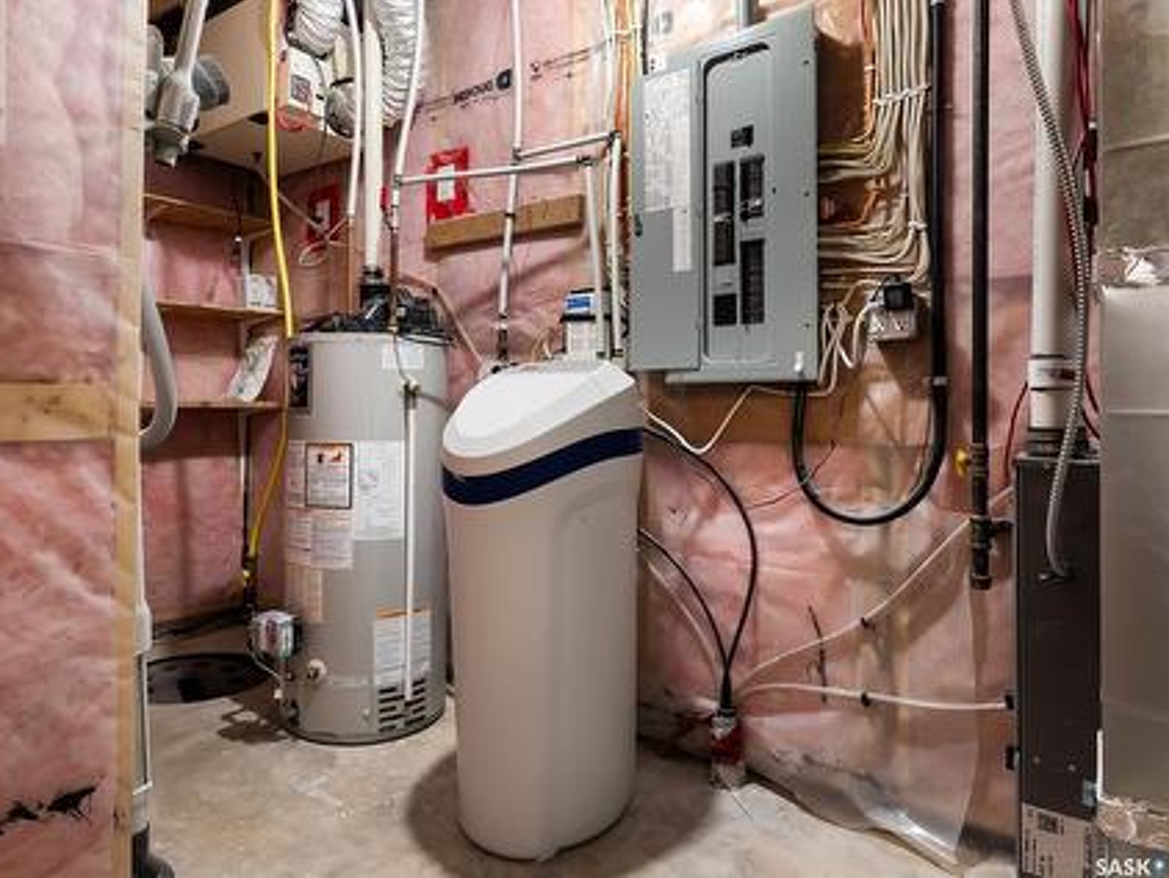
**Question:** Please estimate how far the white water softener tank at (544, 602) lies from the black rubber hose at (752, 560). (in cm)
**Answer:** roughly 66.8 cm

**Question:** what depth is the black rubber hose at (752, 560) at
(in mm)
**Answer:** It's roughly 2170 mm from the lens.

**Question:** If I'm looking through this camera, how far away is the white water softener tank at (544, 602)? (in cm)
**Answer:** I'd say 176.9 cm.

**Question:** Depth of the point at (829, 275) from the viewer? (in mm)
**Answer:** 2022 mm, roughly.

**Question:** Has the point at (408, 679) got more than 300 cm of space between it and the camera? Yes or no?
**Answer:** No.

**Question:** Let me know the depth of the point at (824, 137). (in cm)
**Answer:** Its depth is about 204.8 cm.

